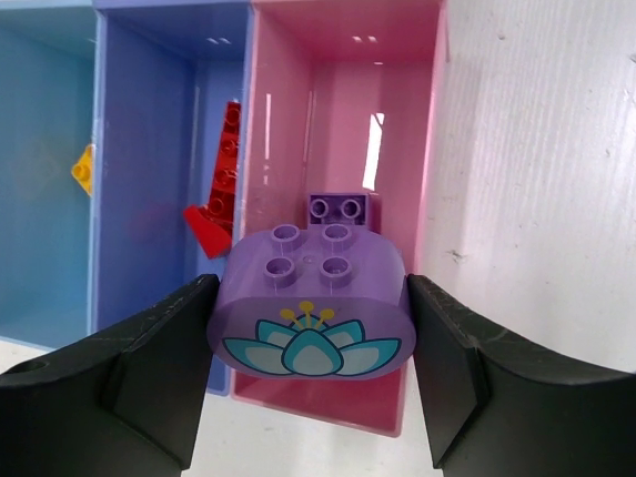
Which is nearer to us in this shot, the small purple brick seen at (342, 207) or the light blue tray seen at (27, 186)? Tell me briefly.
Pretty sure it's the small purple brick.
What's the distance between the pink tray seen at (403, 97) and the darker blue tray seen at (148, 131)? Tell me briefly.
Best guess: 131mm.
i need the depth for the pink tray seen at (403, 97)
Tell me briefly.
The pink tray seen at (403, 97) sits about 219mm away.
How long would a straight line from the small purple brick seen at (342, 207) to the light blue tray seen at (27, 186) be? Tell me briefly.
Looks like 178mm.
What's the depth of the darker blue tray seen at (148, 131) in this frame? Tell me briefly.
Looks like 223mm.
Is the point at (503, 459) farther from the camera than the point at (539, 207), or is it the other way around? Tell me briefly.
I'd go with the point at (539, 207).
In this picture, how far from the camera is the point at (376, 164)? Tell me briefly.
226mm from the camera.
